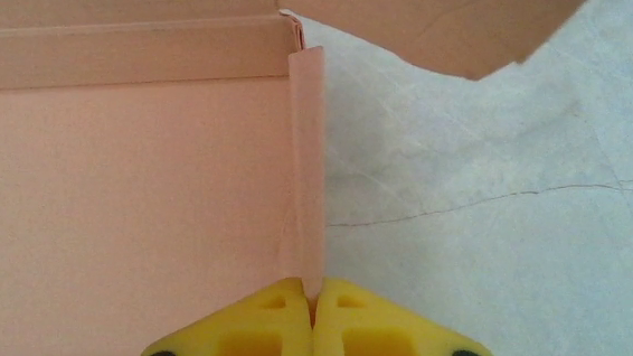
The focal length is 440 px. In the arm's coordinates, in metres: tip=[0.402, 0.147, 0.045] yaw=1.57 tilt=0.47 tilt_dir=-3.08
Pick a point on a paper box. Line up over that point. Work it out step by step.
Paper box: at (138, 97)
Spot straight below the gripper: (315, 263)
Gap right in the picture ≈ -0.049 m
Gap up in the picture ≈ 0.047 m
Picture right, in the arm's axes = (cos(yaw), sin(yaw)) = (cos(1.57), sin(1.57)) = (0.001, 1.000)
Picture up, in the arm's axes = (-sin(yaw), cos(yaw)) = (-1.000, 0.001)
Move = gap right × picture right + gap up × picture up = -0.049 × (0.001, 1.000) + 0.047 × (-1.000, 0.001) = (-0.047, -0.049) m
Goal = tip + move = (0.402, 0.147) + (-0.047, -0.049) = (0.355, 0.098) m
Length of the move = √((-0.047)² + (-0.049)²) = 0.068 m
Lined up to begin with (within 0.02 m)? 0.068 ≥ 0.02, so no
